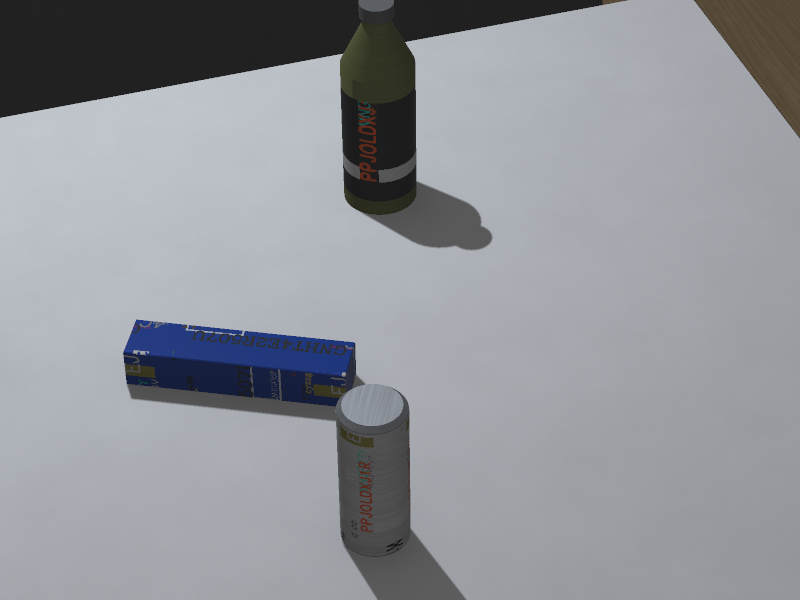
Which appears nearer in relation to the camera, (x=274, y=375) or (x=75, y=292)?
(x=274, y=375)

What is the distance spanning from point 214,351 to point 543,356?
10.67 inches

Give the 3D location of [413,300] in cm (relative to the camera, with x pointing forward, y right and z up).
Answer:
(197.5, 1.1, 0.0)

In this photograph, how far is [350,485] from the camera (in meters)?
1.701

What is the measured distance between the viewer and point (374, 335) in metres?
1.941

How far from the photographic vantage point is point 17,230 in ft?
6.741

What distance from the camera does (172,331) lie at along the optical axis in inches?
74.56

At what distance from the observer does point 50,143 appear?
215.4cm

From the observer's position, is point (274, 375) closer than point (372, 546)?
No

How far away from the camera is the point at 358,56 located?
6.480ft

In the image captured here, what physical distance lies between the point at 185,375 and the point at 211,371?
23 millimetres

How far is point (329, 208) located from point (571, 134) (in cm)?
24.6

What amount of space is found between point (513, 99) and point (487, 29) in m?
0.121

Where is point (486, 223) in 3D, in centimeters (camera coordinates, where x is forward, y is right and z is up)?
(205.5, 7.6, 6.7)

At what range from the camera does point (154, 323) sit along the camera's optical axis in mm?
1902

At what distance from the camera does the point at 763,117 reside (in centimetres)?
217.2
